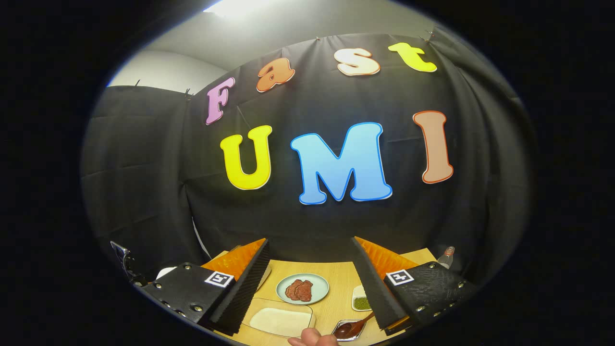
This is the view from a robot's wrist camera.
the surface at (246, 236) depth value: 68.0 centimeters
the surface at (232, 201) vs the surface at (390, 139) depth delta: 21.0 centimeters
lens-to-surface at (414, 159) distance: 44.3 centimeters
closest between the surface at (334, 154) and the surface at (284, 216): the surface at (334, 154)
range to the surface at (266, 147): 62.2 centimeters
